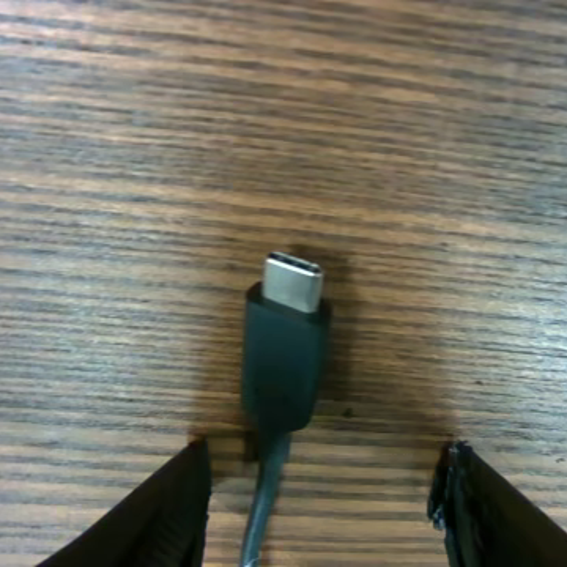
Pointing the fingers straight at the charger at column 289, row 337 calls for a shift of 0.6 cm to the left and 3.3 cm up.
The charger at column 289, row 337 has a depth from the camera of 7.5 cm.
